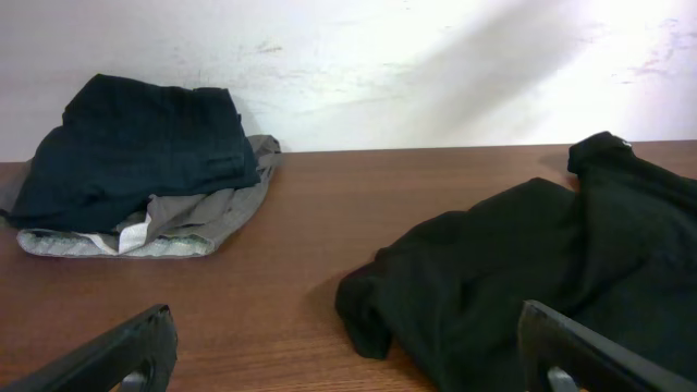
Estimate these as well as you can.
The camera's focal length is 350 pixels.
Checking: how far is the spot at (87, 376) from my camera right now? Around 0.064 metres.
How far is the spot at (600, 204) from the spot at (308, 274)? About 0.357 metres.
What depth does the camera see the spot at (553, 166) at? Its depth is about 0.580 metres.
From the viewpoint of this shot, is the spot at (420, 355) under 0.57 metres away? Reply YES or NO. YES
